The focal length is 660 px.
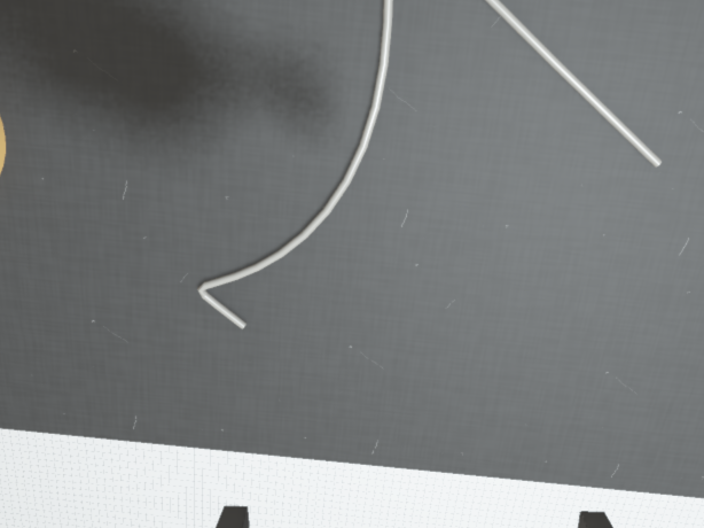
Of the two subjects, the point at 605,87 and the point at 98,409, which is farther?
the point at 98,409

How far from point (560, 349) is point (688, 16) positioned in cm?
18.7

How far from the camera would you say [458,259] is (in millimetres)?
369

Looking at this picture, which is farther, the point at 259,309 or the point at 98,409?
the point at 98,409

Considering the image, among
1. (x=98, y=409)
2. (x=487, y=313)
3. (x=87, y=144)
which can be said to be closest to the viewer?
(x=87, y=144)

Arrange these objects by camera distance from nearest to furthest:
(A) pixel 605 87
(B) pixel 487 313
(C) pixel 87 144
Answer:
(A) pixel 605 87 → (C) pixel 87 144 → (B) pixel 487 313

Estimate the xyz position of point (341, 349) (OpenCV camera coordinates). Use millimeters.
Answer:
(-6, 51, 394)

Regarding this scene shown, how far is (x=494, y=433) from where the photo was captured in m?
0.412

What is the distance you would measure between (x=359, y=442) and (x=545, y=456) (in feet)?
0.386

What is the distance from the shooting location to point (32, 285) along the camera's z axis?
386 mm

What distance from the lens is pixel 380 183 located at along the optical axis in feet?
1.162

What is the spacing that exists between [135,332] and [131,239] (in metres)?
0.059

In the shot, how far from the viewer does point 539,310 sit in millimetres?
379

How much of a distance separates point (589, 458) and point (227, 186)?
0.914ft

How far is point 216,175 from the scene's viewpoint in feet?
1.168

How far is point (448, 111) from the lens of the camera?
33.9cm

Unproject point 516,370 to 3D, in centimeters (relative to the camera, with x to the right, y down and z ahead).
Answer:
(9.8, 6.3, 39.5)

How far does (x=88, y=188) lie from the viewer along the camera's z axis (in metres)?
0.362

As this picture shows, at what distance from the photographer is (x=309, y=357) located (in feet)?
1.302

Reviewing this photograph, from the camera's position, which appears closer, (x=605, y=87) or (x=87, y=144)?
(x=605, y=87)

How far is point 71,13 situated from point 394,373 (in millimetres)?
260

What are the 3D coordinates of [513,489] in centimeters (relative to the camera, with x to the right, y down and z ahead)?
(35.4, 49.5, 145.3)
